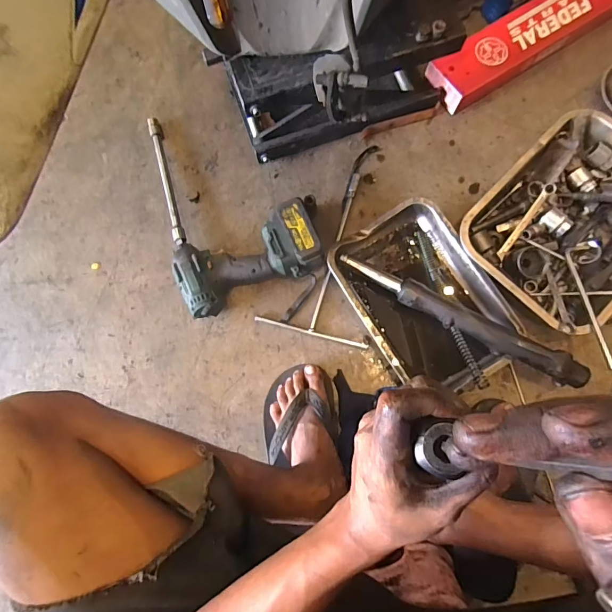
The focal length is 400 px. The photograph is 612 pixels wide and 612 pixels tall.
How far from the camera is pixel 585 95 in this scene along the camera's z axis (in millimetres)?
804

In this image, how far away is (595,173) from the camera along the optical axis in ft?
2.391

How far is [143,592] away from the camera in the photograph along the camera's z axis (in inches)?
12.62

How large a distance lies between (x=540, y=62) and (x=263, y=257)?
2.292 feet

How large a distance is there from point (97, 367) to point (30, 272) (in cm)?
22.0

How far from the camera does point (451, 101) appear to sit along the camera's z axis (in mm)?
761

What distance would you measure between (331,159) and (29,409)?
2.088ft

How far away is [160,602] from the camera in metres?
0.325

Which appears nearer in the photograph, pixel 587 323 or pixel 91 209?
pixel 587 323

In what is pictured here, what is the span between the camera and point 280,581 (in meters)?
0.278

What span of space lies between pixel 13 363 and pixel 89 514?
0.519 m

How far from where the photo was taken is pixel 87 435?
0.353m

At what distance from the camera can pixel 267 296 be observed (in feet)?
2.335

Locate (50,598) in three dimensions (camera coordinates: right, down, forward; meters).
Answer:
(-0.197, 0.225, 0.307)

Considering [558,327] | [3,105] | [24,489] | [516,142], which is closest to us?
[3,105]

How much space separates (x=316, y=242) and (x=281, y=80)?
248mm

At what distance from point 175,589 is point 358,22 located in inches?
26.23

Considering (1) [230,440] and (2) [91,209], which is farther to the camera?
(2) [91,209]

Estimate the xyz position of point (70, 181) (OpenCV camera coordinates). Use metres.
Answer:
(-0.446, -0.236, 0.756)

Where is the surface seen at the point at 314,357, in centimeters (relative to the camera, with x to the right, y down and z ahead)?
(1.5, 8.9, 68.6)

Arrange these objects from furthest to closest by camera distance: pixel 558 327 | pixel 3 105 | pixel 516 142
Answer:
pixel 516 142, pixel 558 327, pixel 3 105

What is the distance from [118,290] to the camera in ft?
2.370

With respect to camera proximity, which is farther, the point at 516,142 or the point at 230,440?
the point at 516,142
